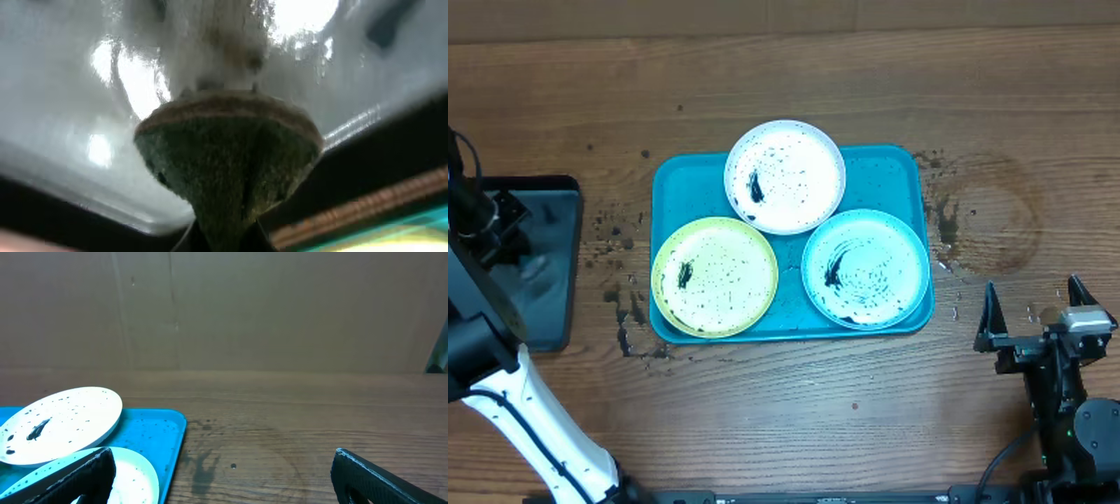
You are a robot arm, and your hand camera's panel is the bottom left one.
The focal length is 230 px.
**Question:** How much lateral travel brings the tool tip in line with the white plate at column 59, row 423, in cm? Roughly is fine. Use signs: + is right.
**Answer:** -29

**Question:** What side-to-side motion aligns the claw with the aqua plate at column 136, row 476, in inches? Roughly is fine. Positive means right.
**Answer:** -5

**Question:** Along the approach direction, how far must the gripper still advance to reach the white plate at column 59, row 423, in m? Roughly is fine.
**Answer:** 0.25

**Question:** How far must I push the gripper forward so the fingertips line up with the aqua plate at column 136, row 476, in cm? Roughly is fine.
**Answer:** 15

